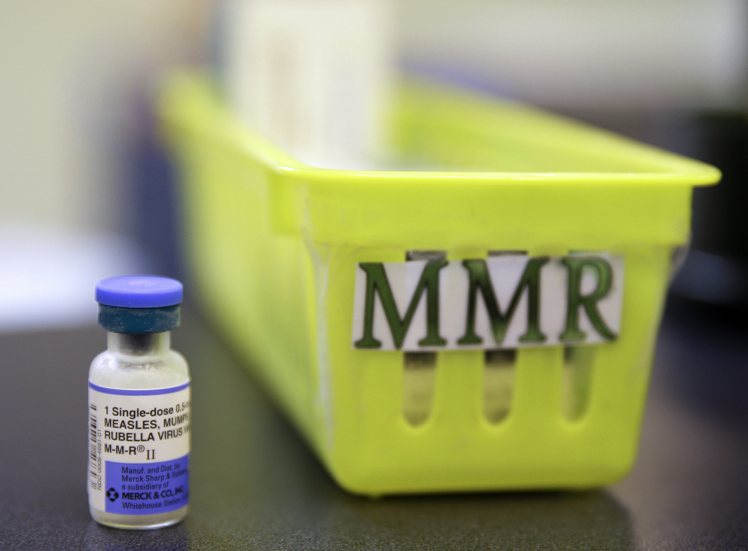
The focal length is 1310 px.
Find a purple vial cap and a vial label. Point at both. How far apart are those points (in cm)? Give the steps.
Purple vial cap: pixel (138, 291), depth ≈ 22.8 cm
Vial label: pixel (139, 449), depth ≈ 22.9 cm
Difference across the image ≈ 2.8 cm
Depth difference = 22.9 − 22.8 = 0.1 cm
Straight-line distance = √(difference across the image² + depth difference²) = √(2.8² + 0.1²) = 2.8 cm
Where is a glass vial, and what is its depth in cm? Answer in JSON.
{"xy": [137, 408], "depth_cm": 22.8}
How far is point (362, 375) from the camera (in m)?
0.242
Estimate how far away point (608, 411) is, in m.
0.251
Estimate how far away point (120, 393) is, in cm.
22.8
